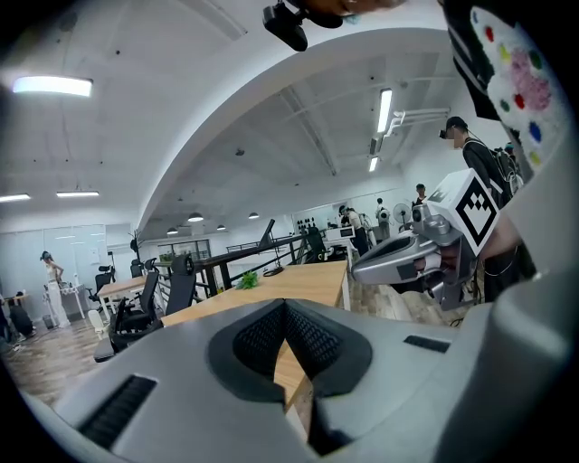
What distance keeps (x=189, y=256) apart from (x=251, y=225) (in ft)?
16.656

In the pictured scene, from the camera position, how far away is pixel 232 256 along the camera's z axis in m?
1.266

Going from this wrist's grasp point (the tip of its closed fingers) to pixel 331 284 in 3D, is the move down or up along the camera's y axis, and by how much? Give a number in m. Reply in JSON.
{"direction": "down", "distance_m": 0.275}

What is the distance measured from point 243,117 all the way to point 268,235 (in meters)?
2.711

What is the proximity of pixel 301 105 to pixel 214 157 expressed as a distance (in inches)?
104.83

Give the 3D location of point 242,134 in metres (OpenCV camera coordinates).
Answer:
(-1.110, -2.306, 2.782)

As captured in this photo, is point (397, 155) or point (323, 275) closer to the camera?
point (323, 275)

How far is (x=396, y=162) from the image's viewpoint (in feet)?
15.083

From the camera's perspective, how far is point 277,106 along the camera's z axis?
7.149 ft

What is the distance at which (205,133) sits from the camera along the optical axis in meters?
1.021

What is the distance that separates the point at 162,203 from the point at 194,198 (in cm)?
139.7

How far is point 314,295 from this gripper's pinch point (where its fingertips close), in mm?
655

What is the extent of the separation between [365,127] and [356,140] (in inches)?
24.22

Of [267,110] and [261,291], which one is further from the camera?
[267,110]

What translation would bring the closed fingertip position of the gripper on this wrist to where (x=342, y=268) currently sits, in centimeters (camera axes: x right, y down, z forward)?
(42.3, 25.0, 91.6)

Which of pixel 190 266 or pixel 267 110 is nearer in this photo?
pixel 190 266

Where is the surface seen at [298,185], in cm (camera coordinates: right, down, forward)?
(43.8, -201.3, 597.6)

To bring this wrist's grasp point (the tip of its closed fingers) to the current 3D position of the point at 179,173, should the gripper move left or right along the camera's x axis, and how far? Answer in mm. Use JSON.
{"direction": "left", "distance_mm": 1471}

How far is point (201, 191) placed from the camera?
4.691 metres

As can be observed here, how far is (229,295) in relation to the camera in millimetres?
867

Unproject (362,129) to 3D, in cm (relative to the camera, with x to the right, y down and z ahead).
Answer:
(205.2, -279.8, 300.7)

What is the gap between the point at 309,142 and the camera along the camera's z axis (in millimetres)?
3553

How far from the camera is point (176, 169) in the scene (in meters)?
1.382

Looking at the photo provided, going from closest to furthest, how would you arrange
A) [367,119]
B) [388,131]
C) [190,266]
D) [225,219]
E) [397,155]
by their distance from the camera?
[190,266], [388,131], [367,119], [397,155], [225,219]

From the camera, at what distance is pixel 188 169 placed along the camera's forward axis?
3.360 meters

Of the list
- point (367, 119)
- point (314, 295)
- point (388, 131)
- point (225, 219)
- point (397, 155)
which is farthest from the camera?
point (225, 219)

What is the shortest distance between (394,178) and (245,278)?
22.752 ft
